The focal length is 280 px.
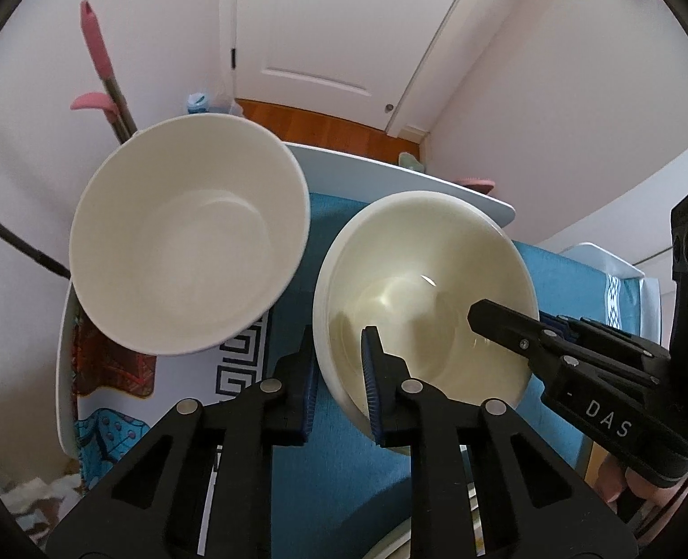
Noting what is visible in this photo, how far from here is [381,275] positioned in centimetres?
15.3

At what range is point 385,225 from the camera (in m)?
0.129

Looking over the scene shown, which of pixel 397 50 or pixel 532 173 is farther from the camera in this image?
pixel 397 50

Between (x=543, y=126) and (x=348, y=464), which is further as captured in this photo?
(x=543, y=126)

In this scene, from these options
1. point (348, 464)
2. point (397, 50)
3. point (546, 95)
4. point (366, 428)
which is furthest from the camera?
point (397, 50)

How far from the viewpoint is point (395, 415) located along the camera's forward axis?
70mm

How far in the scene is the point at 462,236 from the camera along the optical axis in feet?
0.449

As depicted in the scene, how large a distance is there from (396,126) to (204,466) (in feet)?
4.314

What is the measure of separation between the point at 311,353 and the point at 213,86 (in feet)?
4.144

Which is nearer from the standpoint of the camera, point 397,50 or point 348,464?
point 348,464

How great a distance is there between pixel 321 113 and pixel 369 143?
0.890 feet

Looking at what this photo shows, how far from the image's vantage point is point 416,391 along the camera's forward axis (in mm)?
74

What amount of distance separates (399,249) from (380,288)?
0.081 feet

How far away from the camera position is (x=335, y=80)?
0.914 m

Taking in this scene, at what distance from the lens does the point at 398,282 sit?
155 mm

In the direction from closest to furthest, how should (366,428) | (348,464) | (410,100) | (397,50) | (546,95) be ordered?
(366,428) → (348,464) → (546,95) → (397,50) → (410,100)

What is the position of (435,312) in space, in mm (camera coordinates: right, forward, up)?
(53, 154, -19)

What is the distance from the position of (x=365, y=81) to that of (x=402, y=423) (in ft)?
3.879

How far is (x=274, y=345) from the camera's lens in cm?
15.0

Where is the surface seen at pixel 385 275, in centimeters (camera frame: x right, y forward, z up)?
(2.3, 15.4, 0.2)

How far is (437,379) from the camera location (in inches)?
5.77

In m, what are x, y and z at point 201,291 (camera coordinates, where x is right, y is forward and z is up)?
(-0.081, 0.141, -0.007)

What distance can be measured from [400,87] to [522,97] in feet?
1.814
